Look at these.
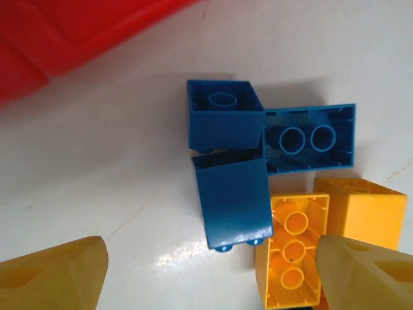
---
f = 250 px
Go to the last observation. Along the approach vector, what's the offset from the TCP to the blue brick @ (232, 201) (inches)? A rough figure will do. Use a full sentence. The approach-axis offset between the TCP and the blue brick @ (232, 201) is 1 inch.
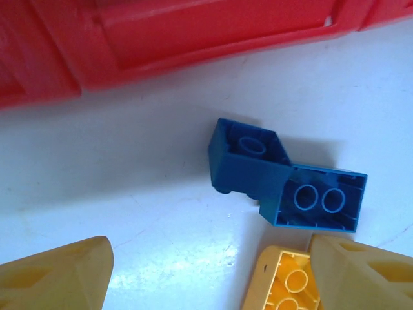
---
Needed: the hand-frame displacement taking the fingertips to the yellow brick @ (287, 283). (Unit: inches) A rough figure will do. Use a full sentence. For the jaws to reach the yellow brick @ (287, 283), they need to travel 2 inches to the right, 2 inches down and 1 inch forward.
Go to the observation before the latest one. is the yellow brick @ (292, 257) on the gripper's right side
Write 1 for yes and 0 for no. 1
